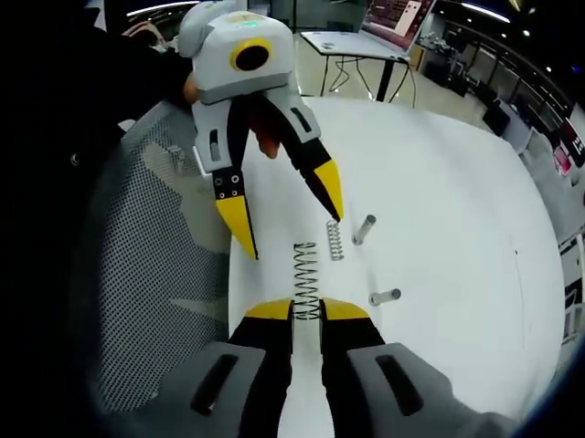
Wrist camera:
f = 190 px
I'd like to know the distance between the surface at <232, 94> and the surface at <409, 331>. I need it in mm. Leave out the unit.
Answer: 314
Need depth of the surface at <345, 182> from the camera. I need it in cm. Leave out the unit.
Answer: 30.2
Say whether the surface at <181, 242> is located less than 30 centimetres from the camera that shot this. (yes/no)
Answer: yes
